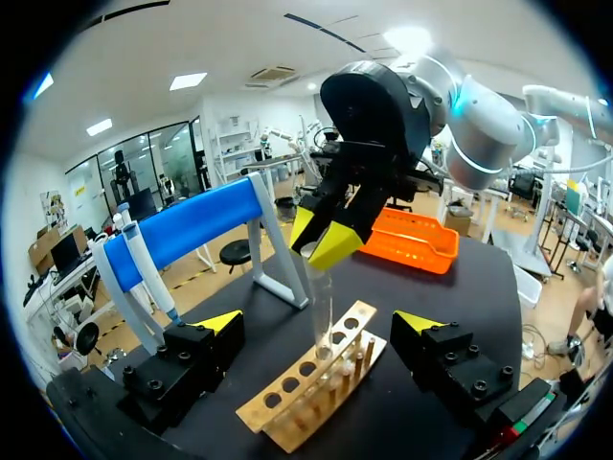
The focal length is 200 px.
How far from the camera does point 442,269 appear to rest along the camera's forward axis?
0.430 metres

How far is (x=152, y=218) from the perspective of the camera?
207 millimetres

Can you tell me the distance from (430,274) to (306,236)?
0.410 meters

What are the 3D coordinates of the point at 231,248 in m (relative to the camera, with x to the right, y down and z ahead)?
(-0.644, 0.071, 1.455)

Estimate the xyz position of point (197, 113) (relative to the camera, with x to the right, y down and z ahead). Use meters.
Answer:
(-2.914, -3.102, 3.673)

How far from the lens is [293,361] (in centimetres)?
30.0

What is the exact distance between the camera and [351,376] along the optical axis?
25.2 cm

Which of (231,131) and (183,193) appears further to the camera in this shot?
(183,193)

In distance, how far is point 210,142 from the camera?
12.612 feet

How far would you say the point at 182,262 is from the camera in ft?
6.785

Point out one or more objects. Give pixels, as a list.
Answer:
- tube [320, 302]

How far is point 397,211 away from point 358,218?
1.612 ft

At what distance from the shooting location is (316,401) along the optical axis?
0.727 ft

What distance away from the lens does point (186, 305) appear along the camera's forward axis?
1445 millimetres

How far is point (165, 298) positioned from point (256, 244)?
24.8 centimetres

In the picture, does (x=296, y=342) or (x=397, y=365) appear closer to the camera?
(x=397, y=365)

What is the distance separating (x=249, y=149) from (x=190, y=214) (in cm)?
491.9

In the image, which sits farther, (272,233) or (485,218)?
(485,218)
